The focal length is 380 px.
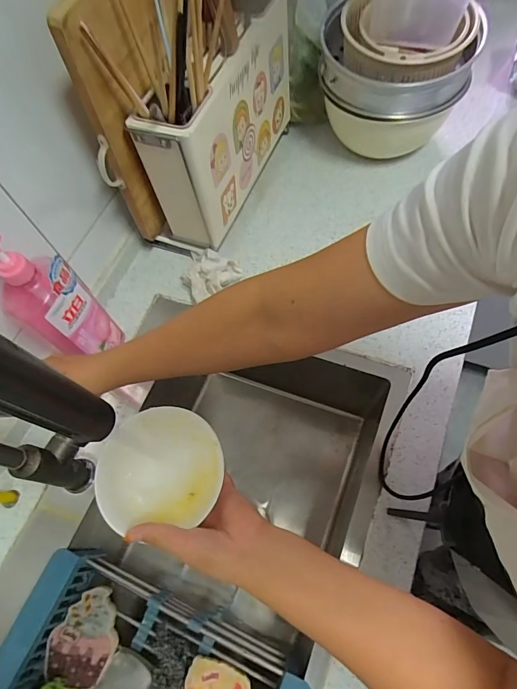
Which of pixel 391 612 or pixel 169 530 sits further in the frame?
pixel 169 530

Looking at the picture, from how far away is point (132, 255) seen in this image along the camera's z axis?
709mm

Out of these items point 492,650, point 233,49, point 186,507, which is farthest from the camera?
point 233,49

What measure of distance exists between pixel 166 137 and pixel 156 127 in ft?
0.054

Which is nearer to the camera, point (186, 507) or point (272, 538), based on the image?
point (272, 538)

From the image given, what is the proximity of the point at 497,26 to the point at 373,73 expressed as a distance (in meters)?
0.622

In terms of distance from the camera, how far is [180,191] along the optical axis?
0.586 meters

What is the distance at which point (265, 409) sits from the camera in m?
0.744

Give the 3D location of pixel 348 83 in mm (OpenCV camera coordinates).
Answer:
(143, -408, 645)

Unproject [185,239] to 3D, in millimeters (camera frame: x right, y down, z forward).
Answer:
(-130, -178, 683)

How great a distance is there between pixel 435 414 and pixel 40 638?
0.622 m

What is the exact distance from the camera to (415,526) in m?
0.459

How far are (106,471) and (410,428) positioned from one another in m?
0.404

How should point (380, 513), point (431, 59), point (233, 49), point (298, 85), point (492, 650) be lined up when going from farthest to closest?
1. point (298, 85)
2. point (431, 59)
3. point (233, 49)
4. point (380, 513)
5. point (492, 650)

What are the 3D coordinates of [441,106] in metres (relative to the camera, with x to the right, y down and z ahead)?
(0.298, -0.380, 0.658)

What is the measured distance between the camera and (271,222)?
29.22 inches

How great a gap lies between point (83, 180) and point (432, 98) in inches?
22.00

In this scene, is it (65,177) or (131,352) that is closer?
(131,352)

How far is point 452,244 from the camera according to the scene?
8.68 inches

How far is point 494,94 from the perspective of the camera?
82.5 cm

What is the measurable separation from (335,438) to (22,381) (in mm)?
622

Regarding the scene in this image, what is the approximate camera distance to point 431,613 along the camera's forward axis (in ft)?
0.874

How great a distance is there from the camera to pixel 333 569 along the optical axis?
28.5 cm
